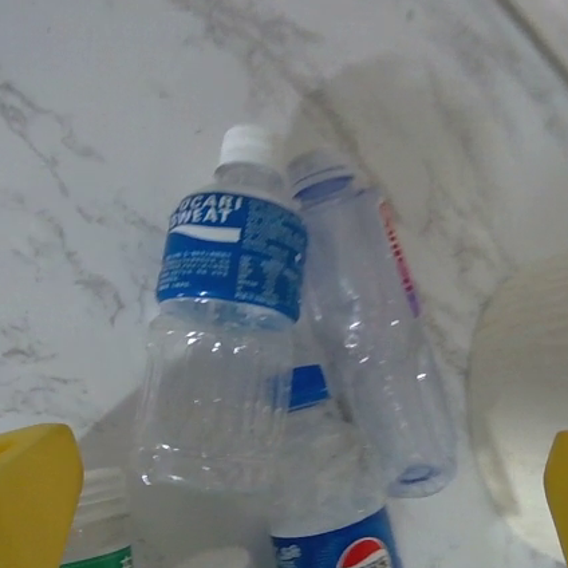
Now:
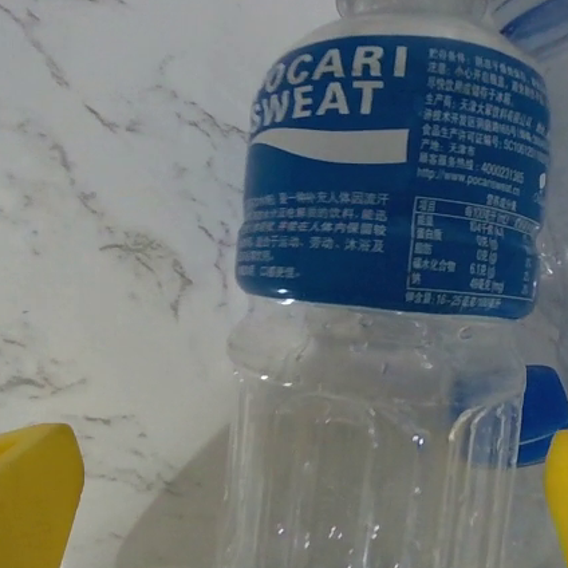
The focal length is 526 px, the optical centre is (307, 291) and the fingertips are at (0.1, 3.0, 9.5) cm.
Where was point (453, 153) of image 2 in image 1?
[257, 240]
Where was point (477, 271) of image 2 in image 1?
[266, 288]
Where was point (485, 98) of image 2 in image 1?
[272, 220]
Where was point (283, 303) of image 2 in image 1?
[181, 300]
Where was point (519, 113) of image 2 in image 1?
[286, 228]
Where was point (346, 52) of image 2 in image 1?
[217, 197]
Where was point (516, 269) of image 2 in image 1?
[284, 290]
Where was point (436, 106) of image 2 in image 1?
[251, 222]
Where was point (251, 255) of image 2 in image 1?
[168, 279]
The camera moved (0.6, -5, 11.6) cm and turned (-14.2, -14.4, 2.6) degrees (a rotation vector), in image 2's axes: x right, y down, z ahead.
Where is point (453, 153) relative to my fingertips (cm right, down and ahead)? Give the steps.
In image 1: (257, 240)
Lens distortion: small
With the camera's turn undone = (257, 240) rotated by (14.2, 14.4, -2.6) degrees = (386, 100)
Parallax in x = 386 - 453 = -67 px
Pixels from centre = 386 - 307 = 79 px
Depth = (focal length * move right - pixels from centre * move ahead) / parallax = (526 * 0.6 - 79 * 11.6) / (-67) = (315.6 - 916.4) / (-67) = -600.8 / (-67) = 9.0 cm
Right of the camera = (x - centre x) * depth / focal length = (453 - 307) * 9.0 / 526 = 2.5 cm
Down from the camera = (y - centre y) * depth / focal length = (153 - 291) * 9.0 / 526 = -2.4 cm
From the fingertips = (right, down, depth) - fingertips = (2.5, -2.4, 9.0) - (0.1, 3.0, 9.5) = (2.4, -5.4, -0.5) cm
Is that point where the fingertips would close? no
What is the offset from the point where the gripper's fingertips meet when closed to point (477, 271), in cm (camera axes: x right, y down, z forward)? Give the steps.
In image 1: (266, 288)
Lens distortion: small
With the camera's turn undone = (266, 288) rotated by (14.2, 14.4, -2.6) degrees = (398, 152)
Parallax in y = 152 - 271 = -119 px
Pixels from centre = 152 - 291 = -139 px
Depth = (focal length * move down - pixels from centre * move ahead) / parallax = (526 * (-5) - (-139) * 11.6) / (-119) = (-2630 - (-1612.4)) / (-119) = -1017.6 / (-119) = 8.6 cm
Right of the camera = (x - centre x) * depth / focal length = (477 - 307) * 8.6 / 526 = 2.8 cm
Down from the camera = (y - centre y) * depth / focal length = (271 - 291) * 8.6 / 526 = -0.3 cm
From the fingertips = (right, down, depth) - fingertips = (2.8, -0.3, 8.6) - (0.1, 3.0, 9.5) = (2.7, -3.3, -0.9) cm
Is that point where the fingertips would close? no
